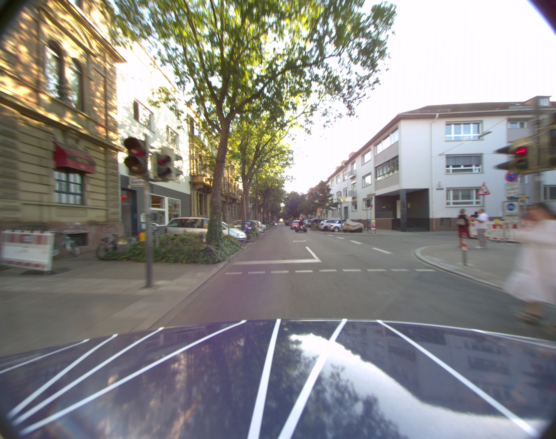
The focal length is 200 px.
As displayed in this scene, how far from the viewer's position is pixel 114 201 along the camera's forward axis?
9756mm

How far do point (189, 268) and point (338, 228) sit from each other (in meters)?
17.7

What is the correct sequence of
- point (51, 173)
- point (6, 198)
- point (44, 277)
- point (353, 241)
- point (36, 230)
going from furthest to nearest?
point (353, 241)
point (51, 173)
point (36, 230)
point (6, 198)
point (44, 277)

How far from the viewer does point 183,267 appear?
6.47 metres

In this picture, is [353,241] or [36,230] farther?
[353,241]

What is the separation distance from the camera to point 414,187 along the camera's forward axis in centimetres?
1804

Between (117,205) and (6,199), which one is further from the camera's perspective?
(117,205)

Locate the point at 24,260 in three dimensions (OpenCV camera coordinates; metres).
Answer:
(-6.86, 1.06, 5.27)

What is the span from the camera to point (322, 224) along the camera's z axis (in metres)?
24.7

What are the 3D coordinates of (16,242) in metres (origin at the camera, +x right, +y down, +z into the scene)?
(-7.21, 0.57, 5.35)

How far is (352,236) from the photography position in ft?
60.5

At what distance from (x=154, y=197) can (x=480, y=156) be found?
1106 inches

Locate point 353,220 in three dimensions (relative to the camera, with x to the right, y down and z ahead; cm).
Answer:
(1162, -26, 3058)

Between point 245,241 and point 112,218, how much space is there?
6653mm

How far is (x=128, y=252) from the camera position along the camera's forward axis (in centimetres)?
682

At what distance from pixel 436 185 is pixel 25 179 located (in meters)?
25.8

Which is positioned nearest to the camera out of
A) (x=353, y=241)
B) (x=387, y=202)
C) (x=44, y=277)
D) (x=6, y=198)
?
(x=44, y=277)

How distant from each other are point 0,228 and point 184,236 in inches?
216

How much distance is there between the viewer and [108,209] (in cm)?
951

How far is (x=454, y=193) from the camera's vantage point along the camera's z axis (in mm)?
21296

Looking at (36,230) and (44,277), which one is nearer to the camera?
(44,277)

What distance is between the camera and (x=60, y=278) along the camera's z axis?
207 inches

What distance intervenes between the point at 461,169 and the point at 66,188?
90.8 ft
